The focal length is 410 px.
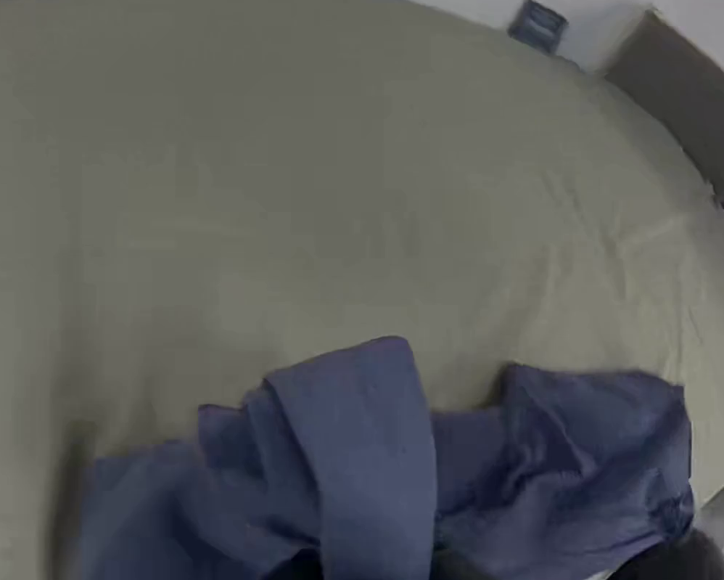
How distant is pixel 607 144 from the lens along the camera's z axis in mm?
670

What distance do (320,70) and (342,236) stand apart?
0.916 ft

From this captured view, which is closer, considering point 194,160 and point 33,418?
point 33,418

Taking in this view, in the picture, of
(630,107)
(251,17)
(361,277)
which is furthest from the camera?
(630,107)

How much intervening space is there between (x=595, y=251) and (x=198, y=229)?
414mm

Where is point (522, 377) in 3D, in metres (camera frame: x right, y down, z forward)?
(0.112, 0.059, 0.267)

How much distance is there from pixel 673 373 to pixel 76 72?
0.74 meters

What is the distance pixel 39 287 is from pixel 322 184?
22.6 centimetres

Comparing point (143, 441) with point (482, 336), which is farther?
point (482, 336)

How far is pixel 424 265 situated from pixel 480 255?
0.207 ft

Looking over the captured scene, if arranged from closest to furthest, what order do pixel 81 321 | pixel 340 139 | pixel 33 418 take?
pixel 33 418 → pixel 81 321 → pixel 340 139

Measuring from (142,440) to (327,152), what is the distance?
281mm

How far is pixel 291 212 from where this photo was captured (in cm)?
30.8

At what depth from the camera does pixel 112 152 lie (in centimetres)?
29.1

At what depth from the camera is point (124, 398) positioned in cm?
19.6

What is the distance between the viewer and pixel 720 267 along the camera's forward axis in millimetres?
583

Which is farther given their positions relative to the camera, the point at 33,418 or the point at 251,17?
the point at 251,17

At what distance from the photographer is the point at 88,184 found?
266 millimetres

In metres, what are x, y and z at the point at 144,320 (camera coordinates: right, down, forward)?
(-0.130, 0.015, 0.225)

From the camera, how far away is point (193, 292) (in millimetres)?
245

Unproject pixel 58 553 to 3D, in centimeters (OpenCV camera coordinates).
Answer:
(-15.6, 12.3, 13.9)

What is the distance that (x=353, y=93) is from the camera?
17.73 inches

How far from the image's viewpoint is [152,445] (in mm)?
188
